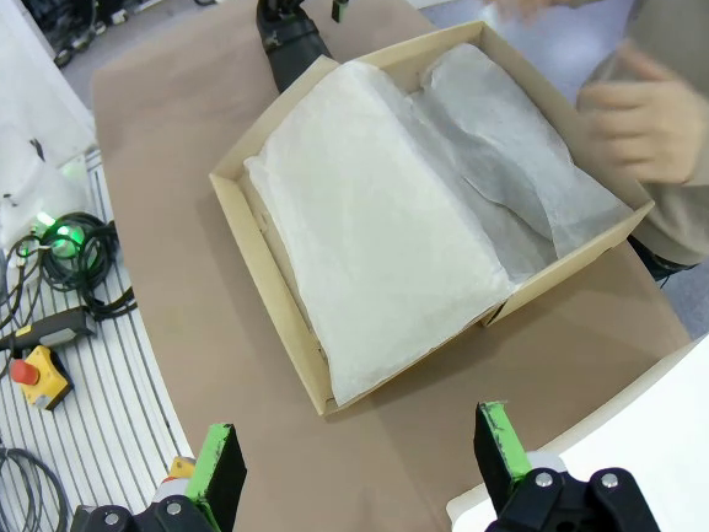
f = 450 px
Which of point (x=705, y=277) and point (x=623, y=353) is at the front, depth-wise?
A) point (x=623, y=353) B) point (x=705, y=277)
Answer:
A
What's the range from the camera to point (x=431, y=492)?
A) 40 centimeters B) 22 centimeters
Answer:
A
Say which is nearer to the lens: point (x=323, y=451) or point (x=149, y=162).
A) point (x=149, y=162) B) point (x=323, y=451)
Answer:
B
Point (x=259, y=89) is how far from the camera?
A) 41 centimeters B) 67 centimeters
Answer:
B
depth of point (x=413, y=509)
A) 40 centimeters B) 28 centimeters C) 19 centimeters
Answer:
A
Determine the distance from point (x=413, y=509) to point (x=323, y=451).
A) 6 centimeters B) 20 centimeters C) 11 centimeters D) 4 centimeters
Answer:
C
